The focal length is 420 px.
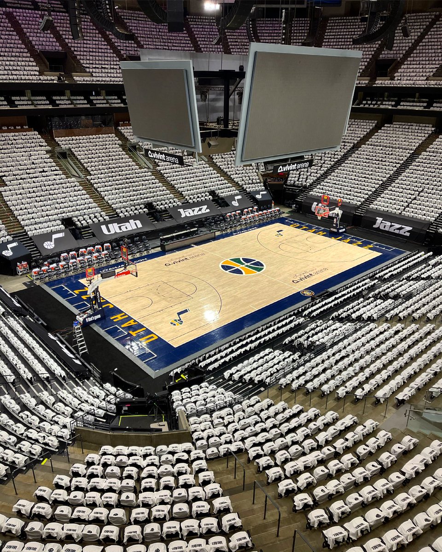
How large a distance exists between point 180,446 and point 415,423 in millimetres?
6217

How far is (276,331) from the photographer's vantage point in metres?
18.4

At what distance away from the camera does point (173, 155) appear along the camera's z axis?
609 inches

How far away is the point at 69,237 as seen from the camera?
27.6 m

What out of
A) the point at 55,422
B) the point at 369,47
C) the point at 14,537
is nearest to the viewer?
the point at 14,537

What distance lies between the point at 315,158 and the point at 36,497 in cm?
3845

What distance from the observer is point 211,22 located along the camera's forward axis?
46.4 m

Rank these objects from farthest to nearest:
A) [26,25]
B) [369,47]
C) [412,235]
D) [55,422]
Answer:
[369,47] → [26,25] → [412,235] → [55,422]

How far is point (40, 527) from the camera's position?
783 centimetres

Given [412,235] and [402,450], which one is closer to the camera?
[402,450]

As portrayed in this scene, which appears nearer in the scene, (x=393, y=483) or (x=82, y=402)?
(x=393, y=483)

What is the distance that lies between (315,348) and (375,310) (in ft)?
13.9

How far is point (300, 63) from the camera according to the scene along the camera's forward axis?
36.3ft

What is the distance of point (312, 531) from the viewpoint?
8.20 metres

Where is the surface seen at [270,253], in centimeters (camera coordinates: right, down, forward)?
(332, -153, 2841)

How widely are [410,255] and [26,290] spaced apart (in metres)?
23.8

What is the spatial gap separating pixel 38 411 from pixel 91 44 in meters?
38.0

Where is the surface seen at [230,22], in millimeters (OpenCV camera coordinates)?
(334, -8558, 14312)

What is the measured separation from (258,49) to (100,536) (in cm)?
1075

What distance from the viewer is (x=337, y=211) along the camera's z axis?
32.2 m

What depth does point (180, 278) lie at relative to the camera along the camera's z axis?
24.6m

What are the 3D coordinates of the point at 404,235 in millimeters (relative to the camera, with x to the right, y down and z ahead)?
(13371, -2929, 30812)

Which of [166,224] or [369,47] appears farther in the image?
[369,47]
